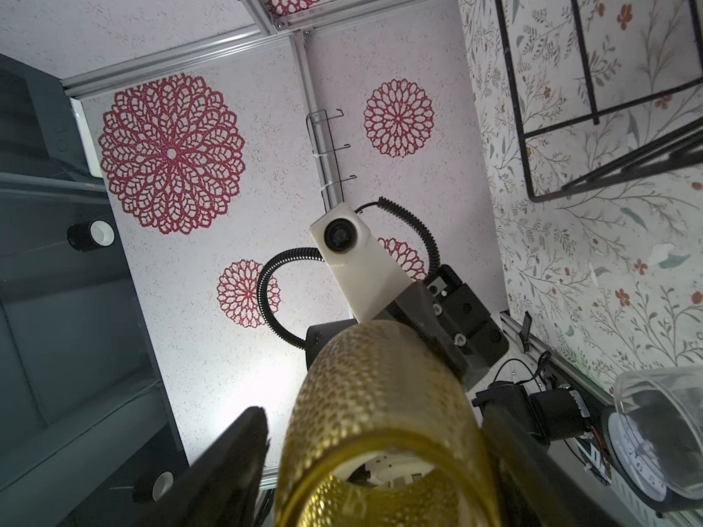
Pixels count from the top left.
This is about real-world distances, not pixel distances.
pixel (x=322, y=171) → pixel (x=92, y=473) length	250.2 cm.
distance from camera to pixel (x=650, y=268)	25.4 cm.
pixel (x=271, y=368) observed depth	81.3 cm.
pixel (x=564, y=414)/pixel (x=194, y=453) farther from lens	Pixel (x=194, y=453).
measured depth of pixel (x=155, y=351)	85.3 cm.
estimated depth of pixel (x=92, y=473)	203.5 cm.
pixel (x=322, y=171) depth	71.3 cm.
